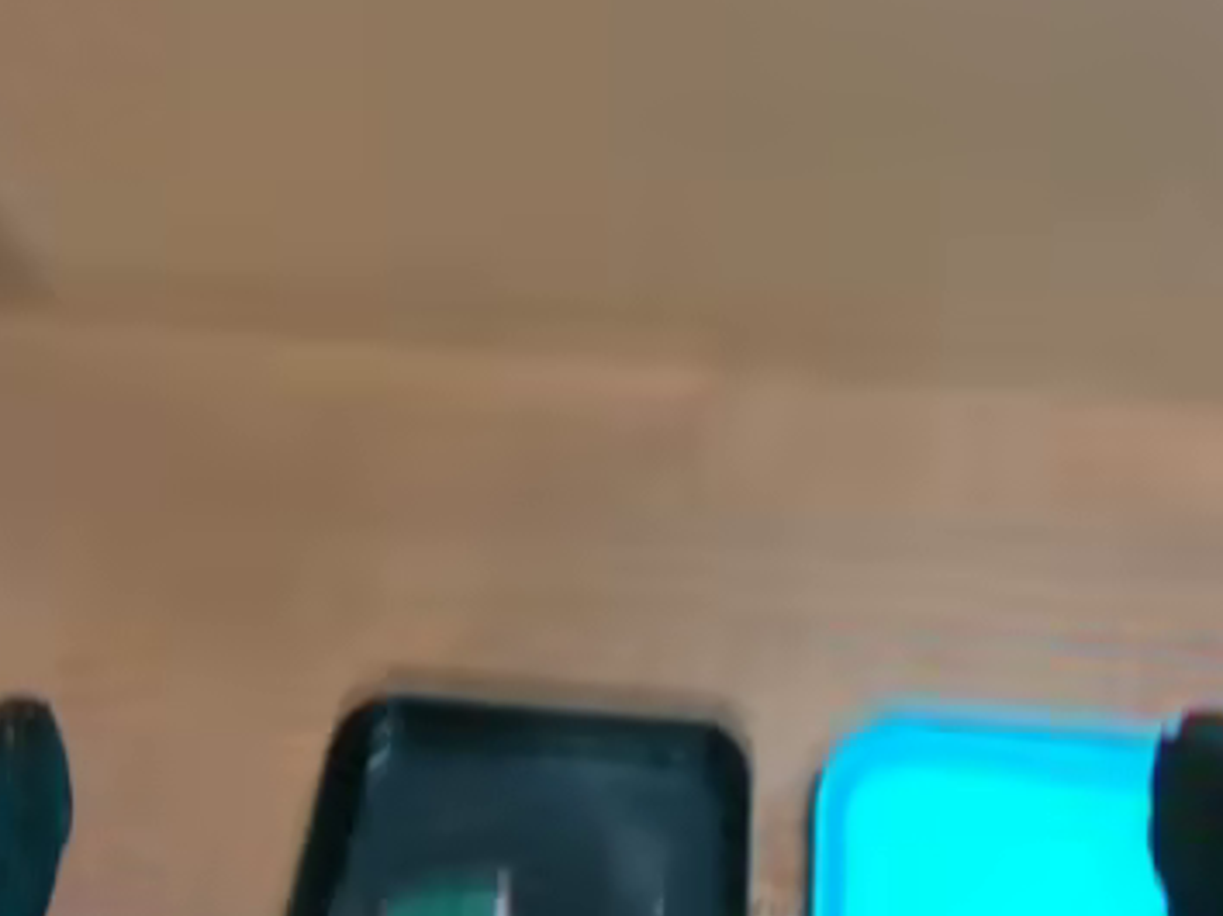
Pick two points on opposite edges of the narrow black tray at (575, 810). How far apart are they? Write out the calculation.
Real size ≈ 19.1 cm
Edge pixels: (309, 838), (747, 838)
Size in pixels = 747 − 309 = 438 px
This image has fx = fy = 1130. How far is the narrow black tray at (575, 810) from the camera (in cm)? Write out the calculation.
Distance = focal length × real size / size in pixels = 1130 × 19.1 / 438 = 49.3 cm
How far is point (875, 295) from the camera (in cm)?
65.0
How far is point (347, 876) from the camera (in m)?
0.493
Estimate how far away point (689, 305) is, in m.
0.675
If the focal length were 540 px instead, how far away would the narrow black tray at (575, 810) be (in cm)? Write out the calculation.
Distance = focal length × real size / size in pixels = 540 × 19.1 / 438 = 23.5 cm
